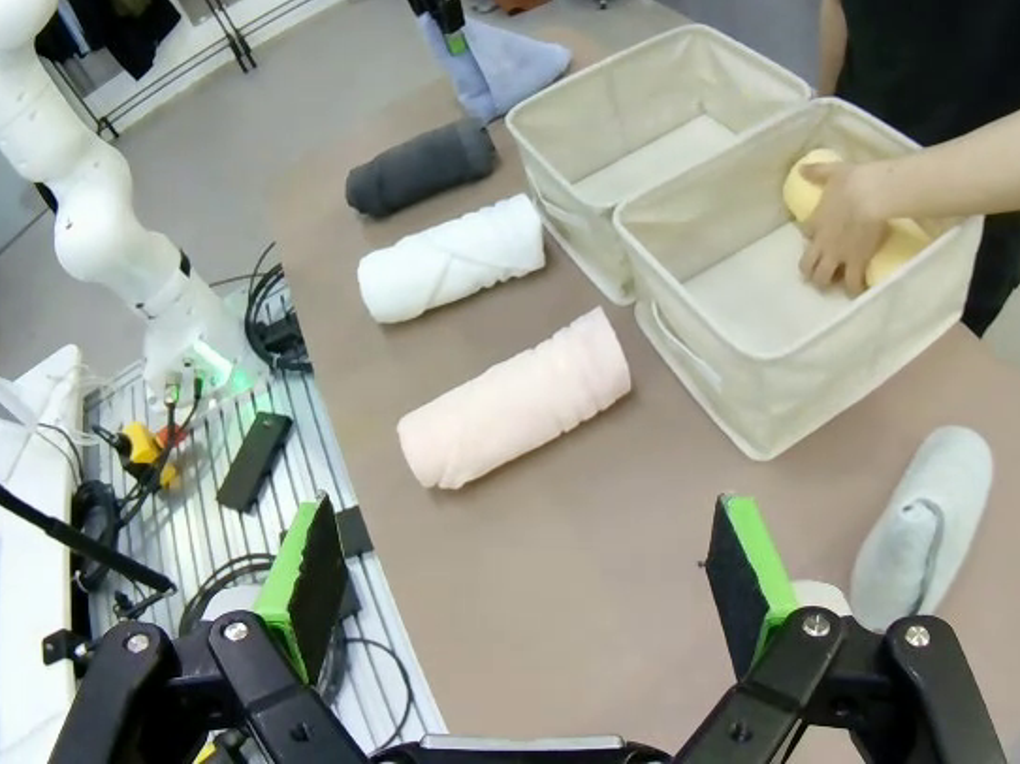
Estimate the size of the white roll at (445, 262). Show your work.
Real size ~ 20.9 cm
Edges: (361, 295), (540, 226)
Size in the image = sqrt((540 - 361)**2 + (295 - 226)**2) = 192 px
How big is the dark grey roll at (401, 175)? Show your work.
Real size ~ 20.5 cm
Edges: (346, 198), (489, 141)
Size in the image = sqrt((489 - 346)**2 + (198 - 141)**2) = 154 px
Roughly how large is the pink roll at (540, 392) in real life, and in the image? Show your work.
Real size ~ 21.0 cm
Edges: (410, 466), (620, 348)
Size in the image = sqrt((620 - 410)**2 + (466 - 348)**2) = 241 px
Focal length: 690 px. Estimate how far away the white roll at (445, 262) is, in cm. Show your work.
Depth = focal length * real size / size in the image = 690 * 20.9 / 192 = 75.1 cm
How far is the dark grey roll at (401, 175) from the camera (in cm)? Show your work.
Depth = focal length * real size / size in the image = 690 * 20.5 / 154 = 91.9 cm
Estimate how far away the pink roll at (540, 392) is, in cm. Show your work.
Depth = focal length * real size / size in the image = 690 * 21.0 / 241 = 60.1 cm
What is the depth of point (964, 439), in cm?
46.7
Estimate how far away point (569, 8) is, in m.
2.976
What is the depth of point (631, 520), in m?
0.564
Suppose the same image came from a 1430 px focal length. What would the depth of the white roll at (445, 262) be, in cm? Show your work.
Depth = focal length * real size / size in the image = 1430 * 20.9 / 192 = 155.7 cm
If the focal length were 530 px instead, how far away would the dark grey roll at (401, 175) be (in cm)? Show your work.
Depth = focal length * real size / size in the image = 530 * 20.5 / 154 = 70.6 cm
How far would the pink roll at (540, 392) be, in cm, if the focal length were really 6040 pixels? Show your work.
Depth = focal length * real size / size in the image = 6040 * 21.0 / 241 = 526.3 cm
